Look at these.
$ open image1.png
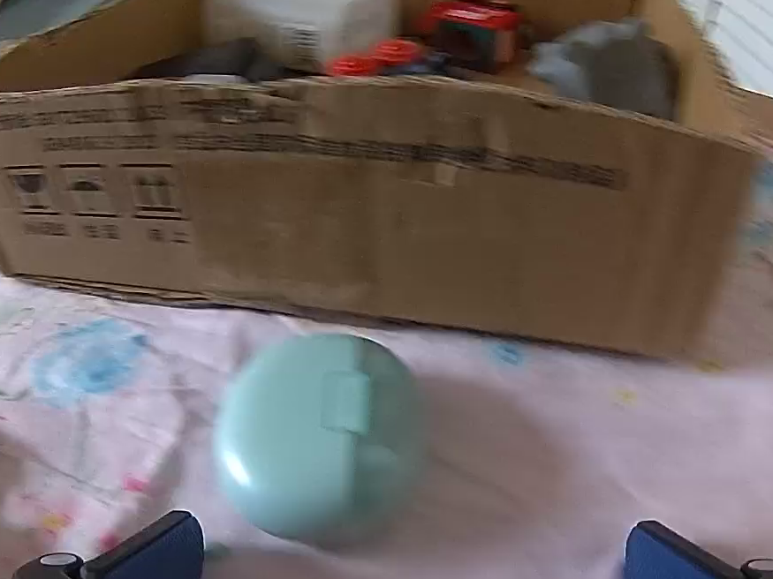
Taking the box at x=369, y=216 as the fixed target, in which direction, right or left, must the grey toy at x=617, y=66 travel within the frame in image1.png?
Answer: left
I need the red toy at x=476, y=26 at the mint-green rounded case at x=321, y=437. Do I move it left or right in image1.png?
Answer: left
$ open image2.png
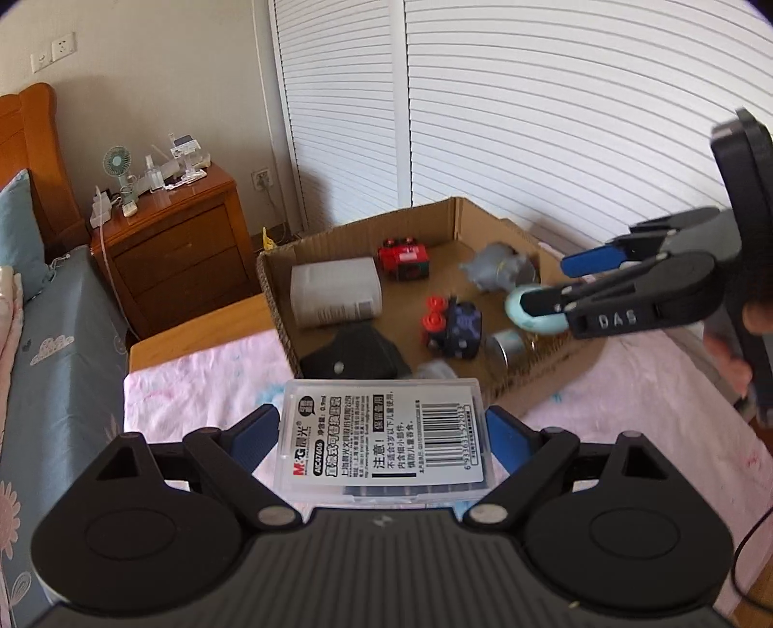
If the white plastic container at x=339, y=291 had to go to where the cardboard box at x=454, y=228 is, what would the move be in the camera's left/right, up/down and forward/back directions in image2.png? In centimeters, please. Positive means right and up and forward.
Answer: [13.3, 9.4, 11.7]
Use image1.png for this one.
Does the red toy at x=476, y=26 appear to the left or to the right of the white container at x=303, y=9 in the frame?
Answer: right
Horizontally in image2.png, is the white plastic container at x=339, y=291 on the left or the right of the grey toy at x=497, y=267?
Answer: left
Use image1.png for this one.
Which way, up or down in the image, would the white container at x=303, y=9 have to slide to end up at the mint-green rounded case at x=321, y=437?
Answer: down
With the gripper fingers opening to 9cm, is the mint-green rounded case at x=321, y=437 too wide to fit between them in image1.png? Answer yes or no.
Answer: No.
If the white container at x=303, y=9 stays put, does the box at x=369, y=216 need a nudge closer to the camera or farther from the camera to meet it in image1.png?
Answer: farther
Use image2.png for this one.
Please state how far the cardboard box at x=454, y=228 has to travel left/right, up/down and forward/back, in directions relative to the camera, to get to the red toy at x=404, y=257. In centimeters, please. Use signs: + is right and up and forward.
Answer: [-7.0, -5.4, -6.6]
